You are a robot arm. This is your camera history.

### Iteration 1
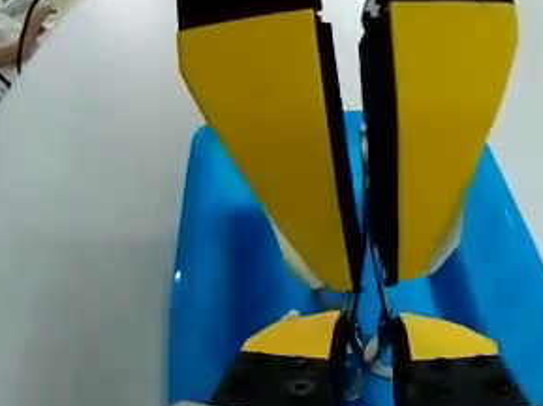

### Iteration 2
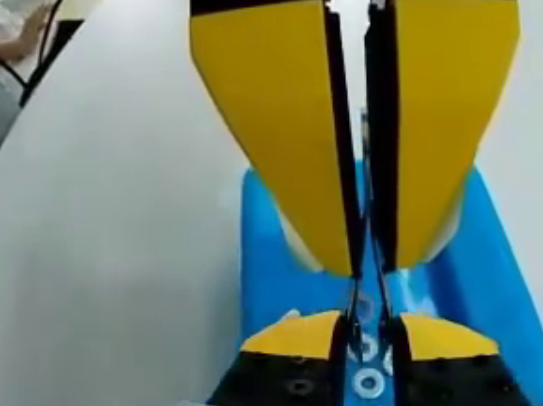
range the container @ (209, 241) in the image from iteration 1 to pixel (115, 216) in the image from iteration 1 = 8 cm
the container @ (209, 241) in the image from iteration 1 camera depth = 16 cm
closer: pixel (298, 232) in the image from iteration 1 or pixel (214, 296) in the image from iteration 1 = pixel (298, 232) in the image from iteration 1
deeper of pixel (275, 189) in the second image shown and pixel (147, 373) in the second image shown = pixel (147, 373) in the second image shown
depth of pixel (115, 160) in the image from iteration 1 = 24 cm
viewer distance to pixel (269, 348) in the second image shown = 9 cm
